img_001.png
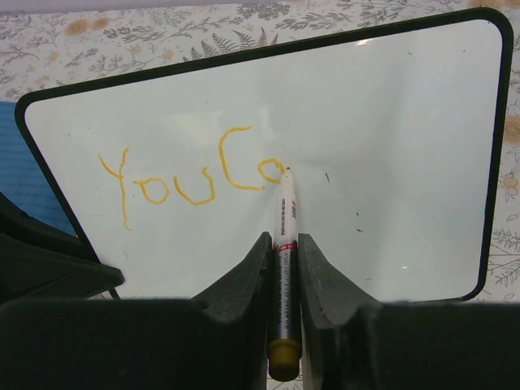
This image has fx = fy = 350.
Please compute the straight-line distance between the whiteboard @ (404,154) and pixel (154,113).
My estimate is 16.1 cm.
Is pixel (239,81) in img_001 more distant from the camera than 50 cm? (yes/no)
no
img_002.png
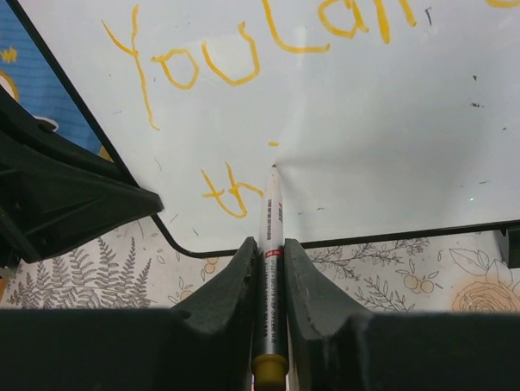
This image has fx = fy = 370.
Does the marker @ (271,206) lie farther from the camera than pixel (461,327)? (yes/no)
yes
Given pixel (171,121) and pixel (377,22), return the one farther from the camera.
I'd go with pixel (171,121).
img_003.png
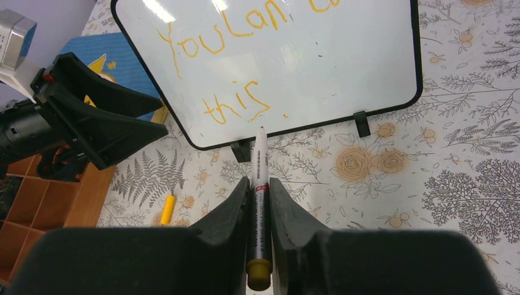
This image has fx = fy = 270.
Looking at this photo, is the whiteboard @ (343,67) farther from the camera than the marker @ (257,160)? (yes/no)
yes
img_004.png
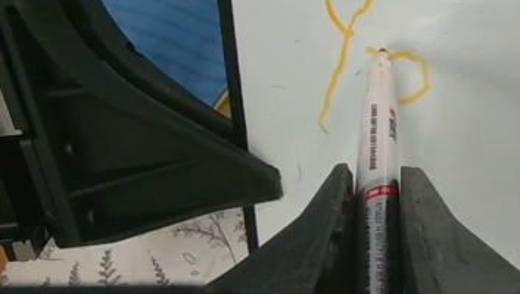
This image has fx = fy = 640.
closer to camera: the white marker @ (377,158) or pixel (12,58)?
The white marker @ (377,158) sits closer.
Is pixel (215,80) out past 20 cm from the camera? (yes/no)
yes
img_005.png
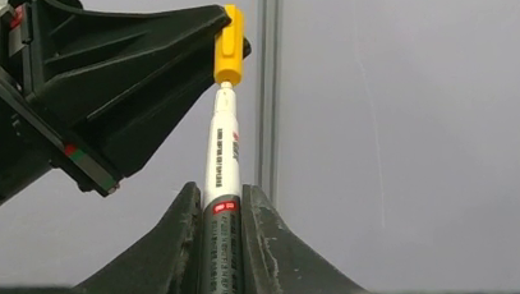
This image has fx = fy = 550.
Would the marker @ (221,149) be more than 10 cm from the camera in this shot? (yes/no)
yes
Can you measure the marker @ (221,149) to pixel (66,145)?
Roughly 9.8 cm in a straight line.
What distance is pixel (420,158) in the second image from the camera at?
It's roughly 19.5 cm from the lens.
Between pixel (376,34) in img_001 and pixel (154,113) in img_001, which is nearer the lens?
Pixel (376,34) in img_001 is nearer the lens.
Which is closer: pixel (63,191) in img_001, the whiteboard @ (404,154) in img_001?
It looks like the whiteboard @ (404,154) in img_001 is nearer.
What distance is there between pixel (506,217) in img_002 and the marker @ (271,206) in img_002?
Just about 13.9 cm.
